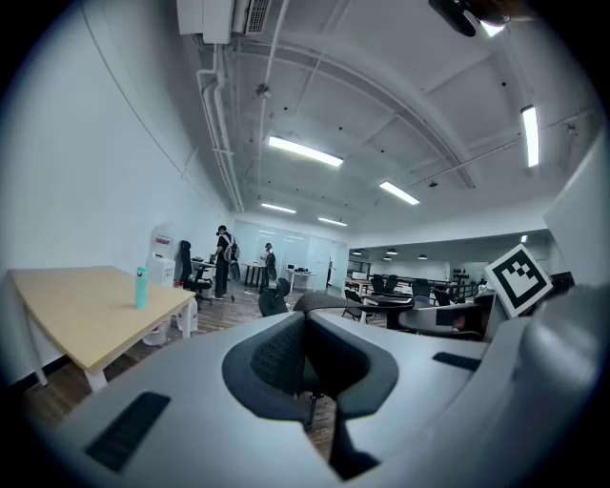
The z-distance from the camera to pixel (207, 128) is 216 centimeters.
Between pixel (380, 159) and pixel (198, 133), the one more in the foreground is pixel (198, 133).
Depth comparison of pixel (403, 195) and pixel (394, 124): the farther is pixel (403, 195).
